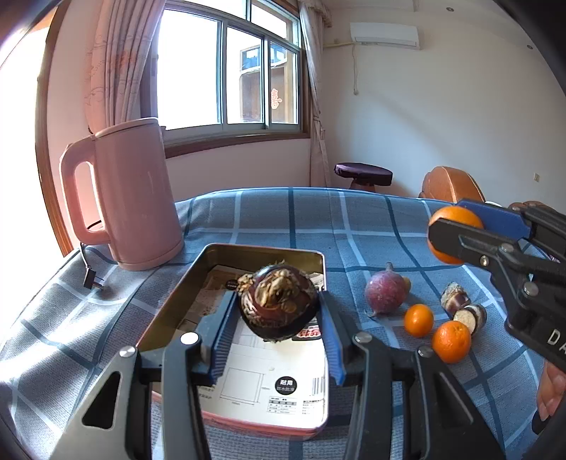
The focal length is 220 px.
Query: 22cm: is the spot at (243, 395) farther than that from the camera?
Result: no
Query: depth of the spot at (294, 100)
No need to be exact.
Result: 191cm
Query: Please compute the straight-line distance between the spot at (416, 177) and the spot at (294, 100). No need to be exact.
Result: 159cm
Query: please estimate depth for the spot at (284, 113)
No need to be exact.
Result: 191cm
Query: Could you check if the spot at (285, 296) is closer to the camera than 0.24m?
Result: yes
